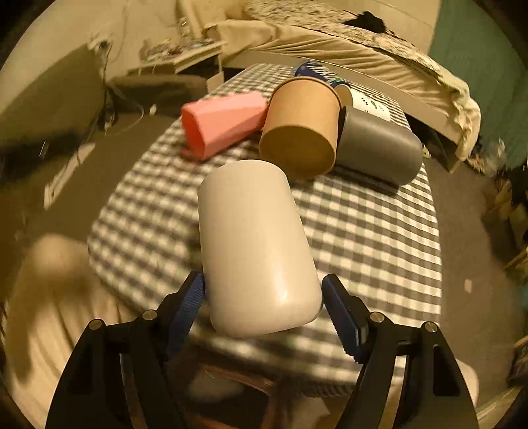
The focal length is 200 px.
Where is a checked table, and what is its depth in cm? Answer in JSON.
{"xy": [370, 238], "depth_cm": 17.7}
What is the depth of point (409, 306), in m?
0.141
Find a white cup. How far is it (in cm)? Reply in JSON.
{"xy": [253, 247], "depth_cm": 10.1}
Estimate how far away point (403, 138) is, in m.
0.165
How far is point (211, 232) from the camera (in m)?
0.114
